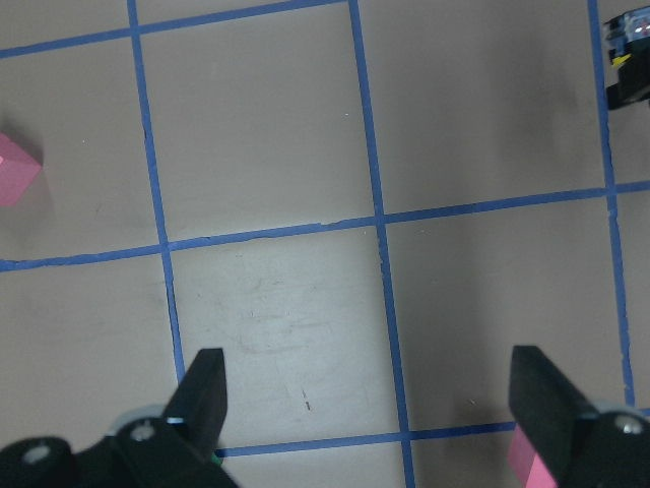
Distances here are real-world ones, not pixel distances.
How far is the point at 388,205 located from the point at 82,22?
39.6 cm

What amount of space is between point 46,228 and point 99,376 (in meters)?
0.177

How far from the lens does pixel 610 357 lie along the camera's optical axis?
1.615ft

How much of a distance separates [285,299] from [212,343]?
3.71 inches

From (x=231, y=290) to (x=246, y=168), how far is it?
0.441 ft

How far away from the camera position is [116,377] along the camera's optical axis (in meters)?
0.524

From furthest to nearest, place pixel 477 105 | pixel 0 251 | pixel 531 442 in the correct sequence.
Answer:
pixel 0 251 → pixel 477 105 → pixel 531 442

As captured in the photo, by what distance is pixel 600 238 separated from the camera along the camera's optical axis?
49.3cm

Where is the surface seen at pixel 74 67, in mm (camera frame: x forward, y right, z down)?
(526, -283, -199)

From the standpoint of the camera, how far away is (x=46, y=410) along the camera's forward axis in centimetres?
52.8

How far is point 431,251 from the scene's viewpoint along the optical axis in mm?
503

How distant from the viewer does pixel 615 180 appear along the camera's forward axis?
0.492 m

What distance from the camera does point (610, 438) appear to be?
0.096m

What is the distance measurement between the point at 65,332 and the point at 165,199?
18.7cm

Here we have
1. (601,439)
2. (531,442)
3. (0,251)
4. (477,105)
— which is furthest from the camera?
(0,251)

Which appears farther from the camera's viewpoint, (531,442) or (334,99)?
(334,99)

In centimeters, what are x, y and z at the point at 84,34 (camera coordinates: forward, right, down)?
(52.4, -27.1, -23.6)

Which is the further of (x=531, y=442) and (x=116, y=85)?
(x=116, y=85)

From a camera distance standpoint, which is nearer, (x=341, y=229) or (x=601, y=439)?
(x=601, y=439)

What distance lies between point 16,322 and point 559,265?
59.9 centimetres

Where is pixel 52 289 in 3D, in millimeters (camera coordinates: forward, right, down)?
(528, -309, 49)

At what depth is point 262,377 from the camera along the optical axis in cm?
51.4

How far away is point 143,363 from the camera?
1.712 feet
